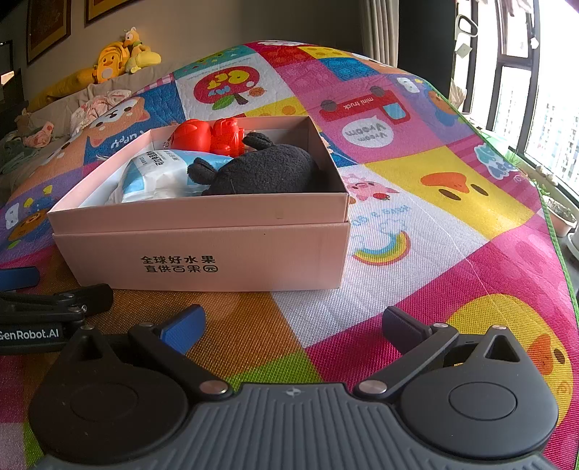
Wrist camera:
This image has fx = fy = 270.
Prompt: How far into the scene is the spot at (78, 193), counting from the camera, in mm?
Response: 140

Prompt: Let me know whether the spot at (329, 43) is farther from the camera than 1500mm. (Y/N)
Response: N

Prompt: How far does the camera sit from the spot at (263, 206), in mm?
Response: 132

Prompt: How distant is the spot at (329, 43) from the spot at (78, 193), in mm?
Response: 1318

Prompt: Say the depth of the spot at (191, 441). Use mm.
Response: 38

